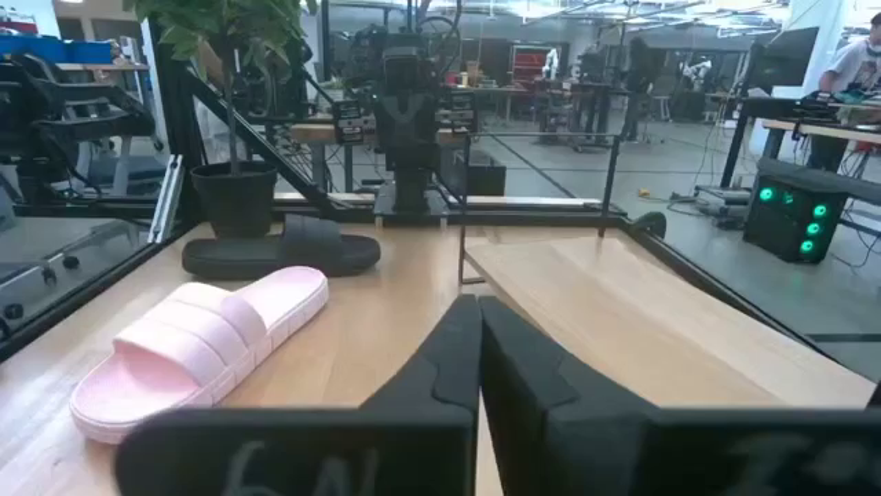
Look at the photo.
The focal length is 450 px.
1. In gripper-forward terms, how far away is the outer pink slide from the tips? Reply in plain English.
The forward distance from the fingertips along the gripper's pointing direction to the outer pink slide is 179 mm.
2. What planar nudge makes the fingers point straight at the outer pink slide? Reply in plain English.
To point right at the outer pink slide, I need to shift 193 mm to the left and 129 mm down.
